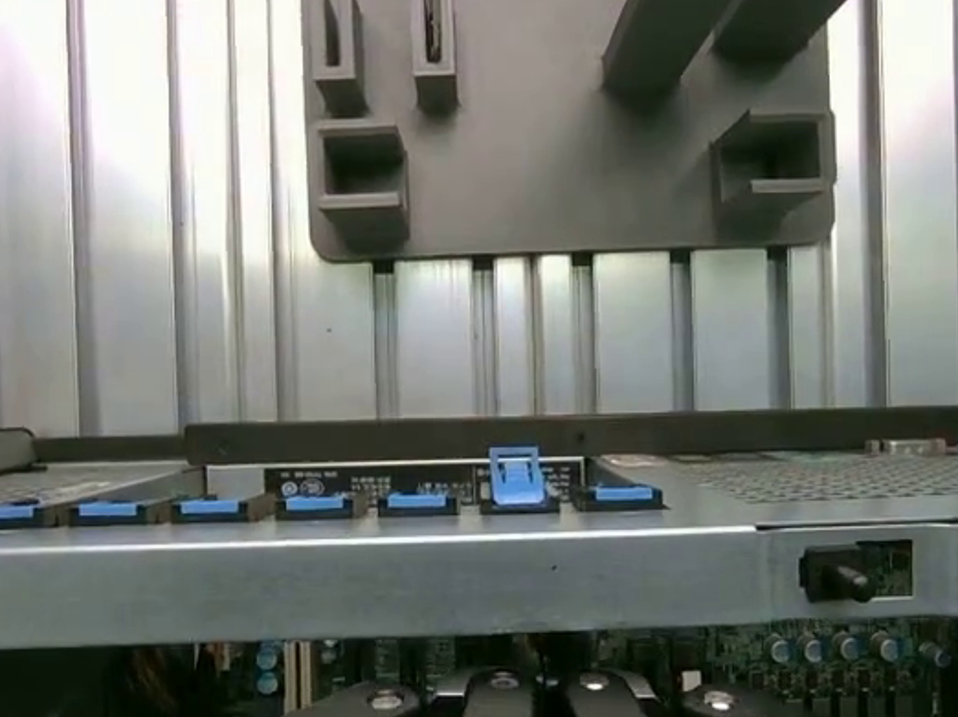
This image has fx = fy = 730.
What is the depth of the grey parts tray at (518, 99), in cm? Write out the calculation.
Actual size ~ 19.1 cm
Edges: (307, 110), (828, 110)
Apparent size = 828 - 307 = 521 px
Depth = focal length * actual size / apparent size = 730 * 19.1 / 521 = 26.8 cm
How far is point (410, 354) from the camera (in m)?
0.288
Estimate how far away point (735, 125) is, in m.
0.257
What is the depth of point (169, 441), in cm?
28.4
